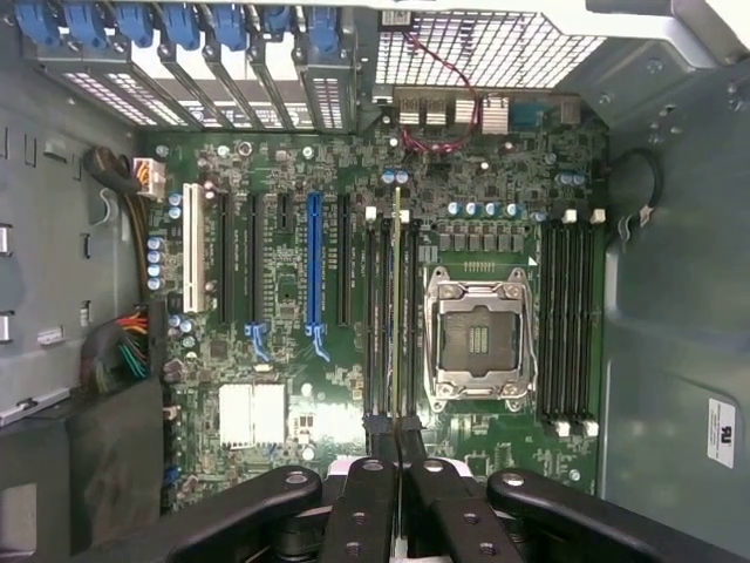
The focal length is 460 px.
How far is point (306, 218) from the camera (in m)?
0.32
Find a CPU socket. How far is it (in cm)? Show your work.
Position in the image: (481, 357)
Edge pixels: (479, 282), (479, 399)
Size in the image = 399 − 282 = 117 px
Real size ≈ 8.3 cm
Depth = focal length × real size / size in the image = 460 × 8.3 / 117 = 32.6 cm
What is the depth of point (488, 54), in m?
0.24
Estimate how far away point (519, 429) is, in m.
0.33
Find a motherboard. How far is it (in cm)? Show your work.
Position in the image: (345, 278)
Edge pixels: (170, 317), (600, 300)
Size in the image = √((600 − 170)² + (317 − 300)²) = 430 px
Real size ≈ 30.1 cm
Depth = focal length × real size / size in the image = 460 × 30.1 / 430 = 32.2 cm
